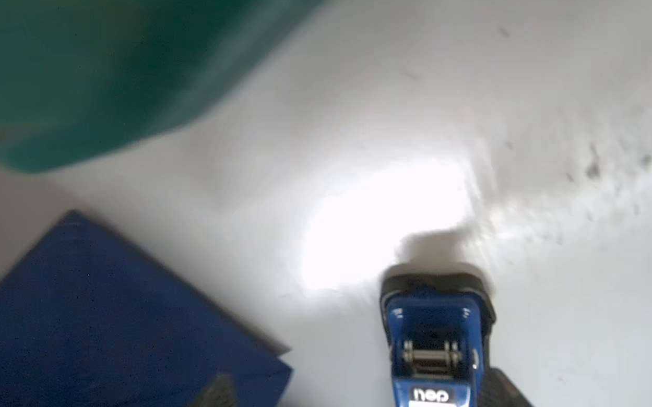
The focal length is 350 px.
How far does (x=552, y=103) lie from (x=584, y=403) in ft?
0.41

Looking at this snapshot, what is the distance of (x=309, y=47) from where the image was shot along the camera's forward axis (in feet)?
0.31

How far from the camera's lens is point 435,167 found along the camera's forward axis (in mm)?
102

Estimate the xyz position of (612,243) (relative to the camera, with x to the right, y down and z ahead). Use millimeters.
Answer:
(88, 11, 102)

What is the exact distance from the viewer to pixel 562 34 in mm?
79

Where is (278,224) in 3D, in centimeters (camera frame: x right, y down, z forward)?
(-1.6, 0.7, 12.5)

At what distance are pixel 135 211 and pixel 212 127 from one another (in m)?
0.05

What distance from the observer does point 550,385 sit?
138 millimetres

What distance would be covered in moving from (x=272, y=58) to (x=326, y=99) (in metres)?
0.02

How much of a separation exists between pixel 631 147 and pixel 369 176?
0.07 meters

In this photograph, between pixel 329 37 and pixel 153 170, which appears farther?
pixel 153 170

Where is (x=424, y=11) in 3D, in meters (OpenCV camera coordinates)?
(0.024, -0.044, 0.083)

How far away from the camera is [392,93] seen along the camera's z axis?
0.09 m

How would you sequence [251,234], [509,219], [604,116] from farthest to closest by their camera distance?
1. [251,234]
2. [509,219]
3. [604,116]

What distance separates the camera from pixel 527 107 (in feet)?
0.29

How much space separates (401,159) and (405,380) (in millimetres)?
66

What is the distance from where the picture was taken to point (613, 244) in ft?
0.34

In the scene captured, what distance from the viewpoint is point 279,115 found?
0.343 feet

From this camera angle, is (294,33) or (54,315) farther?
(54,315)

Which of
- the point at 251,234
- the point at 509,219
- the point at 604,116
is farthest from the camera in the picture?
the point at 251,234

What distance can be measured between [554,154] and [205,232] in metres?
0.12

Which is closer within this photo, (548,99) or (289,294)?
(548,99)

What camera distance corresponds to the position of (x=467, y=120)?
9.3 centimetres
